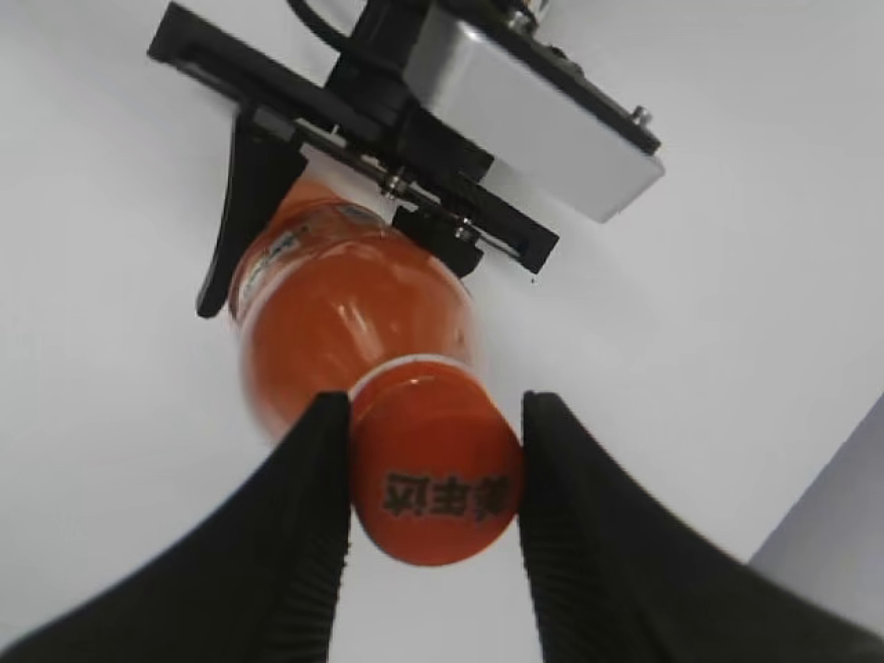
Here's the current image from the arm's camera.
Input: Give me the signed offset of the bottle from the camera along each of the axes x right, y down, z forward, in centimetres.
Output: [-2.3, 0.0, 15.1]
